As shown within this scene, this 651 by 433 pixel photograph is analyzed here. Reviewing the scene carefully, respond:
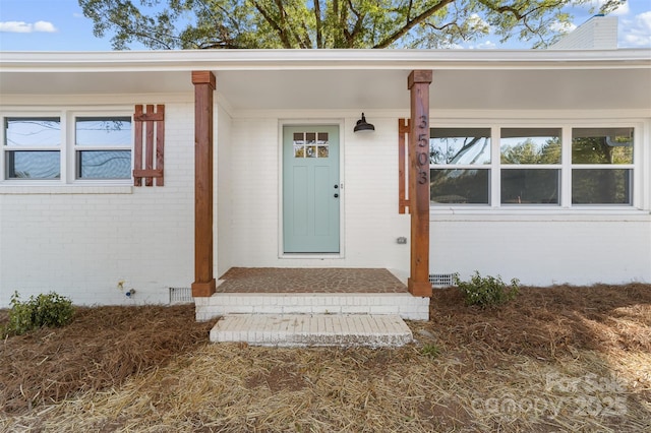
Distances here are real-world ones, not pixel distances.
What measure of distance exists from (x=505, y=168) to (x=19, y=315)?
6.10 metres

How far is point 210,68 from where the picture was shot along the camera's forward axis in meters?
3.19

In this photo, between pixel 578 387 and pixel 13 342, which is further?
pixel 13 342

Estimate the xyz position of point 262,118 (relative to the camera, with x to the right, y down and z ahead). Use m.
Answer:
(-0.91, -1.43, 4.60)

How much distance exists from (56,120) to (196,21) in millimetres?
5785

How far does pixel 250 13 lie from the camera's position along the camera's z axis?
798cm

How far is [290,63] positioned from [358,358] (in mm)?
2803

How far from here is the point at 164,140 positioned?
4055 millimetres

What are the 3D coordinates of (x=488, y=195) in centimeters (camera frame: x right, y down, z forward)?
(245, -31, 474)

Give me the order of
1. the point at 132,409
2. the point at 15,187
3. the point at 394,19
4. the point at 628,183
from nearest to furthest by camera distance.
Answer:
1. the point at 132,409
2. the point at 15,187
3. the point at 628,183
4. the point at 394,19

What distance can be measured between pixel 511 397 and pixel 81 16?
461 inches

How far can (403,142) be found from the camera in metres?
4.59

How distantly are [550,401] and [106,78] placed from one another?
16.1ft

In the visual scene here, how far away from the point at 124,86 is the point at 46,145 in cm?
150

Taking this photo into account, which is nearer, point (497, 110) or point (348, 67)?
point (348, 67)

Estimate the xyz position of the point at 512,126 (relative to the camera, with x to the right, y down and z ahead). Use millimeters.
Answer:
(2752, -1327, 4664)

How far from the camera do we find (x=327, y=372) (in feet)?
7.91

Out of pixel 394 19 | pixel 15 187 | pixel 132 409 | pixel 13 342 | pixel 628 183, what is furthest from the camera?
pixel 394 19

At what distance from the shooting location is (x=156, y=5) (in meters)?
8.44

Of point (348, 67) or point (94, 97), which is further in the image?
point (94, 97)

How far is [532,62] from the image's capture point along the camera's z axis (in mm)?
3105

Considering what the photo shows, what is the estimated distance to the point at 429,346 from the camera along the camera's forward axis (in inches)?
108

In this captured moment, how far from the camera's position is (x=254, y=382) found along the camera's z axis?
90.7 inches
